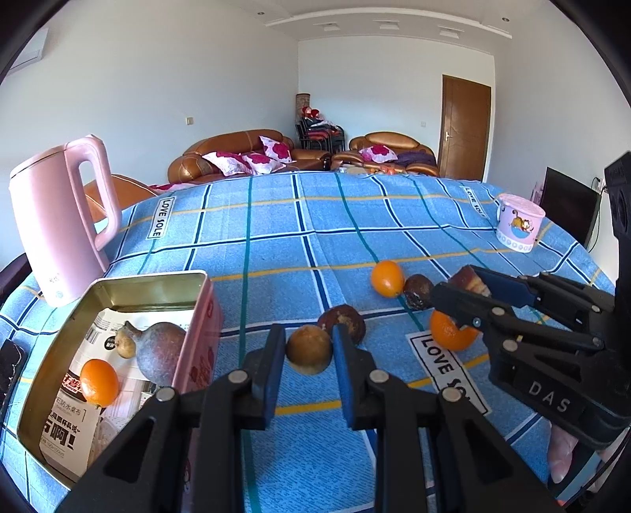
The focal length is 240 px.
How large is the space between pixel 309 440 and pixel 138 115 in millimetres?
2630

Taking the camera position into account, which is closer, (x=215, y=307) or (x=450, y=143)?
(x=215, y=307)

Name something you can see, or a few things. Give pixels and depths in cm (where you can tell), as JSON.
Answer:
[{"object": "pink tin", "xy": [199, 316], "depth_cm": 15.9}, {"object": "small tan fruit", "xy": [125, 342], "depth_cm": 15.4}, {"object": "pink kettle", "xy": [59, 221]}, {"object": "pink lidded cartoon cup", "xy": [519, 227]}, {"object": "round tan-brown fruit", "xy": [308, 349], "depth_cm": 11.6}, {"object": "grey pomegranate-like fruit", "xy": [160, 351], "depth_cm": 12.8}]

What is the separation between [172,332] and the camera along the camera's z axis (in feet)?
0.467

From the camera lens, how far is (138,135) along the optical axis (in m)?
1.594

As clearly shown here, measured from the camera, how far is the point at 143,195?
86.7cm

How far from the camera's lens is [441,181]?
0.439m

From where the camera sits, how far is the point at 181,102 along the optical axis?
1861mm

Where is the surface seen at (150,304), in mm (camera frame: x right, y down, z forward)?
(-165, 36, 212)

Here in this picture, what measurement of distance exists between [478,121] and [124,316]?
15.462ft

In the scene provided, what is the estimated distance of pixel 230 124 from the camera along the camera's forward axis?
8.522 feet

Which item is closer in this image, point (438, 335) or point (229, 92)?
point (438, 335)

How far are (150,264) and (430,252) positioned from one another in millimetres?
387

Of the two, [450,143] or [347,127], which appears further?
[347,127]

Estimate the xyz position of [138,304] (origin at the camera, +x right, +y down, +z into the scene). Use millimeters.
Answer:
(-182, 37, 211)

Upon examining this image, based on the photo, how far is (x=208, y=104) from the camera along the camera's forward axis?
2.176 meters

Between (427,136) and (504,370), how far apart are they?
14.339ft

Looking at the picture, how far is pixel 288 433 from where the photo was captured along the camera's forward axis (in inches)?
4.94
